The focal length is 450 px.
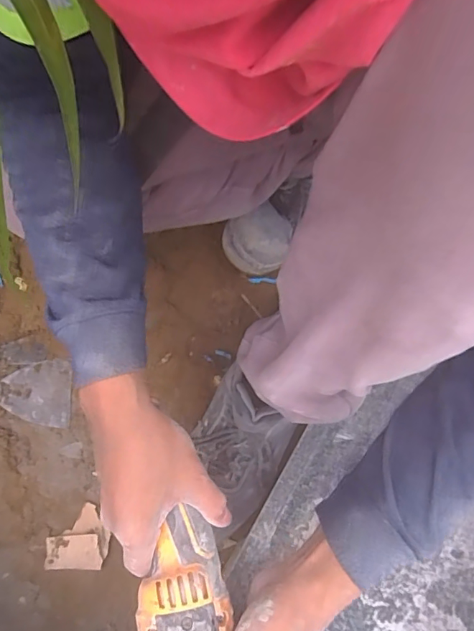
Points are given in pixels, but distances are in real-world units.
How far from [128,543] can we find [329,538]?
0.139 meters

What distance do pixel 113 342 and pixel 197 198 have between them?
243 mm

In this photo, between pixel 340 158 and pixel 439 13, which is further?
pixel 340 158

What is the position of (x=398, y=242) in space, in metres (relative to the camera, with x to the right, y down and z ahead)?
(0.058, -0.025, 0.187)

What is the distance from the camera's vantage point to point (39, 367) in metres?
0.578

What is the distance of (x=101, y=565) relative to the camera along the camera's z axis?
474mm

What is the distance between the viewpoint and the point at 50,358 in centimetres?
58.7

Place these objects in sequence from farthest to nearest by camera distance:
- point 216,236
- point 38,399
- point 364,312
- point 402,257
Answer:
point 216,236, point 38,399, point 364,312, point 402,257

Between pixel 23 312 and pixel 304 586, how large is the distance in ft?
1.678

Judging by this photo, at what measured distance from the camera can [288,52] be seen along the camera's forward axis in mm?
162

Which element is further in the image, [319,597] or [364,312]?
[319,597]

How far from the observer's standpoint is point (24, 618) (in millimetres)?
430

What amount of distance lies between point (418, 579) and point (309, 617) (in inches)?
7.10

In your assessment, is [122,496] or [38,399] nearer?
[122,496]

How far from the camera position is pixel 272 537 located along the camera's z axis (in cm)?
41.2

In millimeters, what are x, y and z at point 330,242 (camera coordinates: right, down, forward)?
(42, -31, 233)

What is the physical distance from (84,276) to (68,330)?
0.123 ft

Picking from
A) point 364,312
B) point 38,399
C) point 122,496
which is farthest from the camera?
point 38,399

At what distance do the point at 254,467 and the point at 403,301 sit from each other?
34.5cm

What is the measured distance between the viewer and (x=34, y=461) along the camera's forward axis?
20.76 inches

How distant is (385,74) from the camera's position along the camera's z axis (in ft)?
0.541

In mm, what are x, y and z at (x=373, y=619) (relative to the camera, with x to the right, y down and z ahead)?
(121, 275, 385)

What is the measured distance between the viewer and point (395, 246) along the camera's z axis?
7.47 inches
